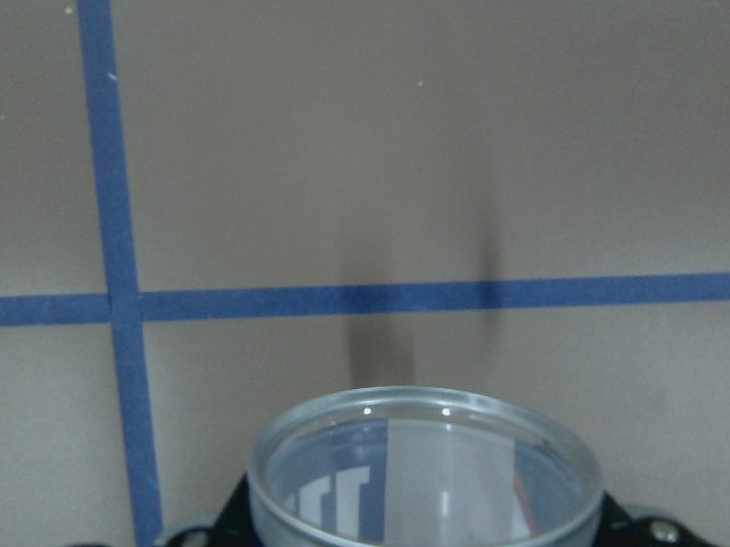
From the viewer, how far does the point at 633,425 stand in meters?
0.190

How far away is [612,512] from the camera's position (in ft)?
0.360

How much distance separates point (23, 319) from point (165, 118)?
0.267ft

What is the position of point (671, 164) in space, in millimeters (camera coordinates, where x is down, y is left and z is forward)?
(-37, -103, 179)

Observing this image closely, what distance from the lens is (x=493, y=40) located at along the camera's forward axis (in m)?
0.171

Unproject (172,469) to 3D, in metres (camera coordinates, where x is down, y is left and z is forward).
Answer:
(0.068, 0.067, 0.184)

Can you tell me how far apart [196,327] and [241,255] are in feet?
0.095

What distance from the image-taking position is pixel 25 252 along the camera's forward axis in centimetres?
17.2

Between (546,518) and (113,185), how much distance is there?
15.9 centimetres

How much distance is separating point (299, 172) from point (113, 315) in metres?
0.078

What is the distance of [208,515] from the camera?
0.187 meters

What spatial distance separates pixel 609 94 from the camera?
6.88 inches

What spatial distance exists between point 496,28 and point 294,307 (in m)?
0.112

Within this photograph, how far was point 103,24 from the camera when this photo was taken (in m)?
0.164

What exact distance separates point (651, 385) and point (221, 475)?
0.510ft

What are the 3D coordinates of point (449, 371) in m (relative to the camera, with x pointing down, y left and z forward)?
(0.034, -0.029, 0.184)

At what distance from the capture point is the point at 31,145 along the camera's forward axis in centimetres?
16.8

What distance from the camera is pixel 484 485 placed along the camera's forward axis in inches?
7.37
